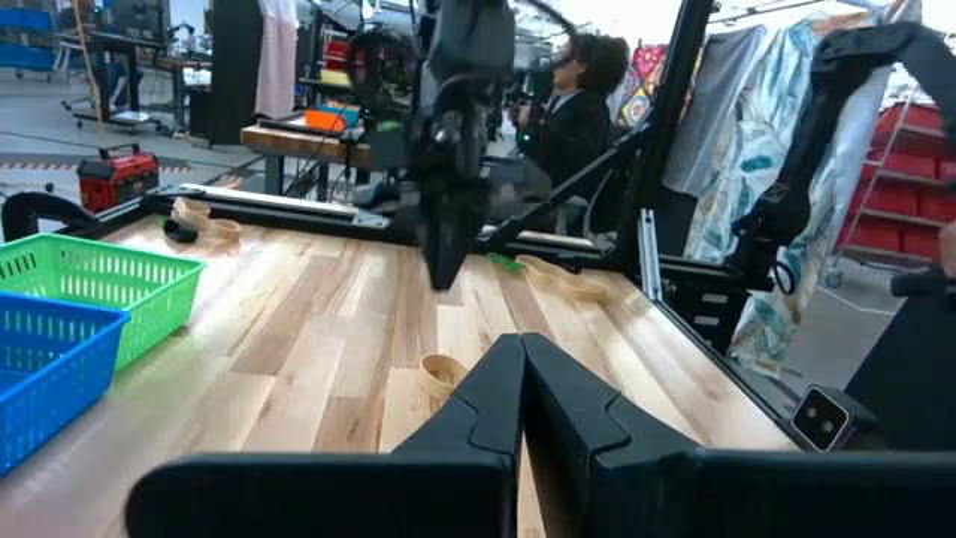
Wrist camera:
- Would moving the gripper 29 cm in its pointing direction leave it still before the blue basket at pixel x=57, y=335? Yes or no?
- No
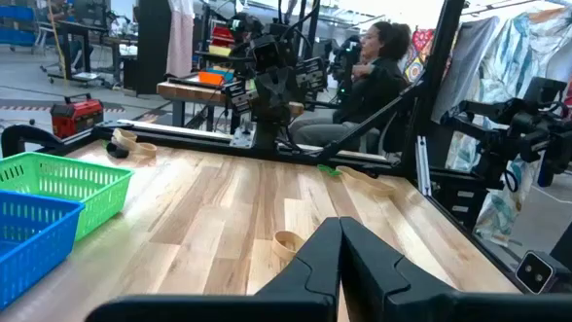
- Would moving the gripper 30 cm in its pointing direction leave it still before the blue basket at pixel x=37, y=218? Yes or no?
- No
